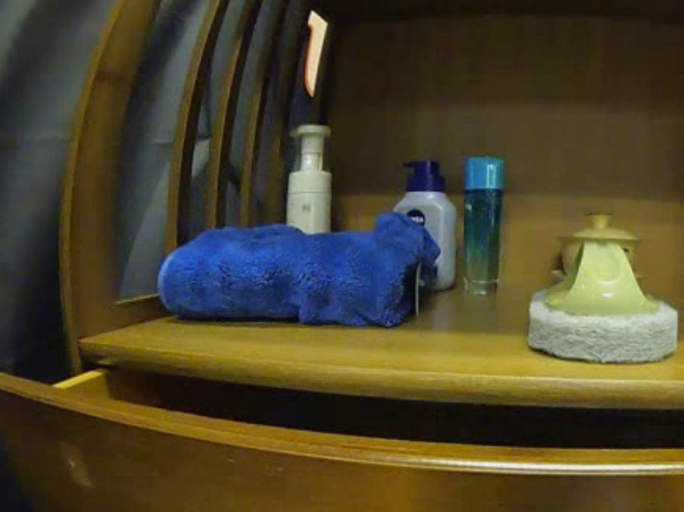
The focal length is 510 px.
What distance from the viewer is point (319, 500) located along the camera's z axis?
0.498 ft

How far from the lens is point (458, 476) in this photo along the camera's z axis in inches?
5.26

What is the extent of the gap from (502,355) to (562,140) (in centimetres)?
39.4

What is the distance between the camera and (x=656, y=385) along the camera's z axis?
16.5 centimetres

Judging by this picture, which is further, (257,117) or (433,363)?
(257,117)

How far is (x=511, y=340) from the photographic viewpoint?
264 mm

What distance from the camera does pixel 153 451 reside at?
0.182 metres

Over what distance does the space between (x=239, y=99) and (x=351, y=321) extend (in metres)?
0.277

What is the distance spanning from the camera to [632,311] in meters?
0.211

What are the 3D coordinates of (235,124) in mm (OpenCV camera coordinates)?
(-108, -135, 445)

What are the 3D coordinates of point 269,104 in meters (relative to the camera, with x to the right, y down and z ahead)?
(-0.086, -0.175, 0.497)

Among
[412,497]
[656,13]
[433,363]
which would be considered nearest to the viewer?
[412,497]

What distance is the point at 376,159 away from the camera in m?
0.603

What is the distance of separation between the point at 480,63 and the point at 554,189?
0.201 m

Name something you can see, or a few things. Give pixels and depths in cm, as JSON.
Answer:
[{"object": "drawer", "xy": [538, 500], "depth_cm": 12.4}]

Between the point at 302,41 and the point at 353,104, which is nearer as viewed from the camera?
the point at 302,41

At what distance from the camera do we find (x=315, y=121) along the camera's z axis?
595mm

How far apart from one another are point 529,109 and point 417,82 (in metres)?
0.141
